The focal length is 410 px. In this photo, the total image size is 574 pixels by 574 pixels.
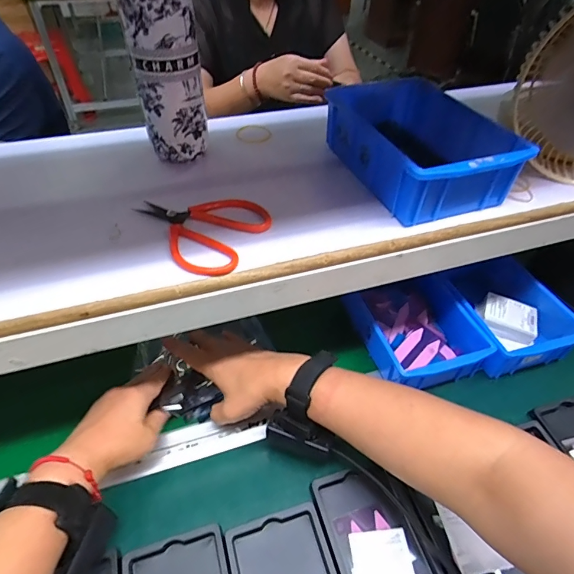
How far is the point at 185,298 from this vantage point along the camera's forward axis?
0.338 metres

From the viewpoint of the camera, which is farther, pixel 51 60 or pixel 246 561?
pixel 51 60

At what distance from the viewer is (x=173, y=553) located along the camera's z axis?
0.393 metres

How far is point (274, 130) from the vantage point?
1.700 feet

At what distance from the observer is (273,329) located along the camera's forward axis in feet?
2.671

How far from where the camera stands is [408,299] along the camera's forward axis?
0.595 m

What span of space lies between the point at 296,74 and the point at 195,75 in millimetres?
364

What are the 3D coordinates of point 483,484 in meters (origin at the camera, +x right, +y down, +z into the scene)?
(0.153, 0.154, 0.318)

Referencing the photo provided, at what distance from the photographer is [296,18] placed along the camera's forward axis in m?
0.908

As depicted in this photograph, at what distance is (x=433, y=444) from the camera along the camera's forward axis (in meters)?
0.343

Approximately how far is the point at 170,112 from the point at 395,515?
472 millimetres

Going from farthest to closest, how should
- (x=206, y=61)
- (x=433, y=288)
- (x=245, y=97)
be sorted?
(x=206, y=61) → (x=245, y=97) → (x=433, y=288)

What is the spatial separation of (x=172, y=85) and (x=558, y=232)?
18.25 inches

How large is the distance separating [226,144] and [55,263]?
0.238m

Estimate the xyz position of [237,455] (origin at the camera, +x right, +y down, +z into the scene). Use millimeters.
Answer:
(-56, 191, 464)

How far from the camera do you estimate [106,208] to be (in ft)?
1.604

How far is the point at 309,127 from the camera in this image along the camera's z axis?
51.2cm

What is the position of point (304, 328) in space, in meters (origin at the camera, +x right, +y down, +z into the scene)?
(0.034, 0.082, 0.809)

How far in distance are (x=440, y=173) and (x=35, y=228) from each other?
0.435m

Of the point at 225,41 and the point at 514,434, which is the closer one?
the point at 514,434

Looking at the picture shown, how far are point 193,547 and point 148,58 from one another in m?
0.471

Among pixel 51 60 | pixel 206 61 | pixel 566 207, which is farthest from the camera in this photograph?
pixel 51 60
